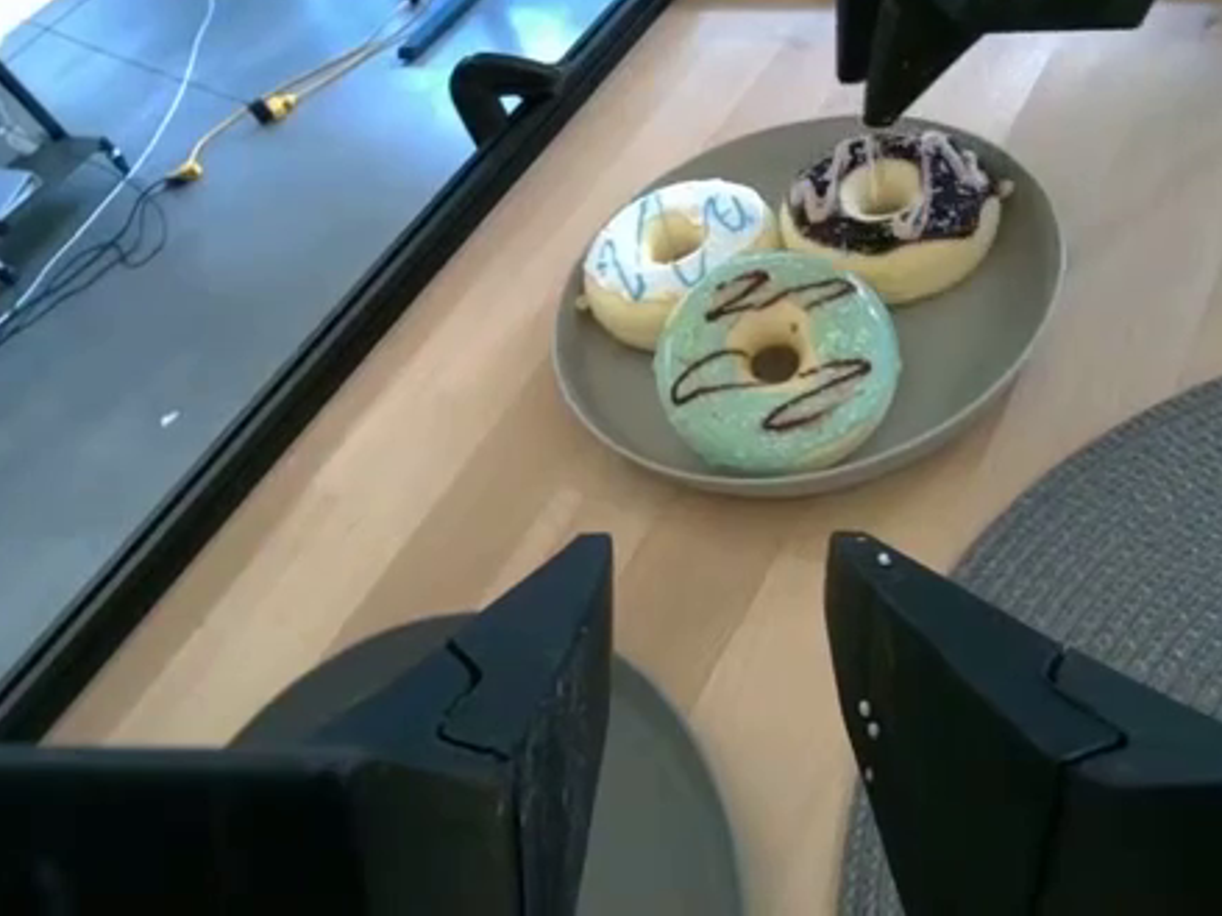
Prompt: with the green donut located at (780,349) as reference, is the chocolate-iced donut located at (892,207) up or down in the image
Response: up

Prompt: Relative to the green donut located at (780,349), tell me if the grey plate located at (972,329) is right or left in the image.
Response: right

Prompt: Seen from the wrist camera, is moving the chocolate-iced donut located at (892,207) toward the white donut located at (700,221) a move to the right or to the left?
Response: left

